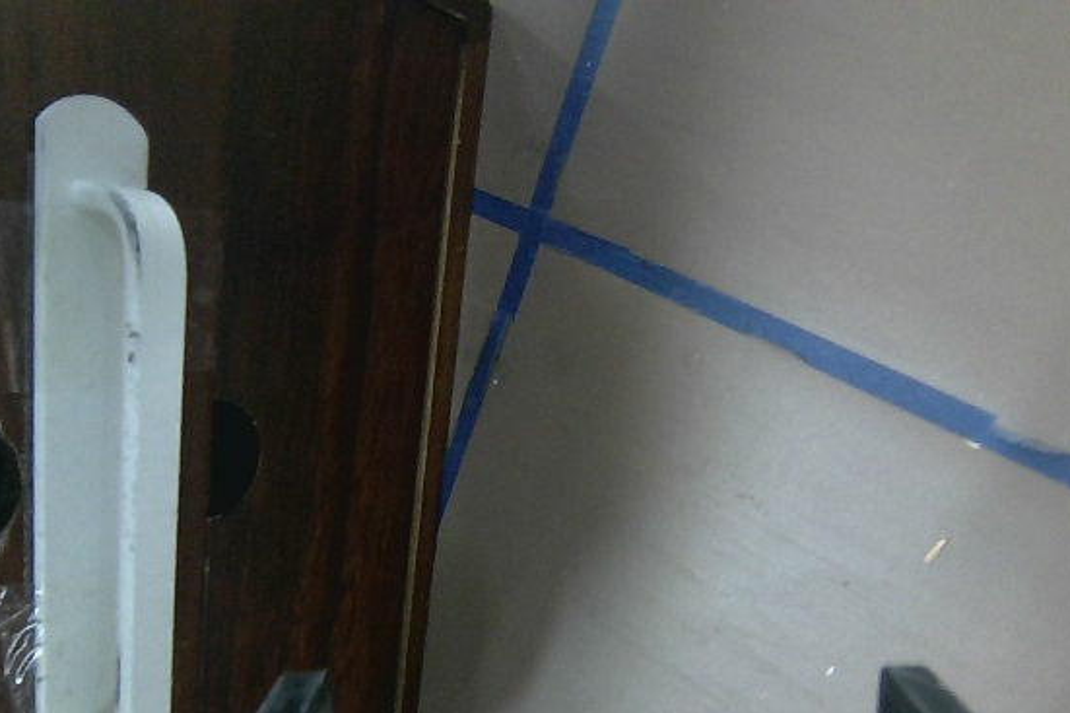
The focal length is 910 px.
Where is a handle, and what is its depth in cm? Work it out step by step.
Location: (107, 243)
Edge pixels: (33, 455), (177, 455)
Size in pixels = 177 - 33 = 144 px
True size: about 3.9 cm
Depth = focal length * true size / size in pixels = 910 * 3.9 / 144 = 24.6 cm
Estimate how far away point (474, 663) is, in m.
0.38
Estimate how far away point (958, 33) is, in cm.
25.8
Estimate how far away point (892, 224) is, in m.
0.27
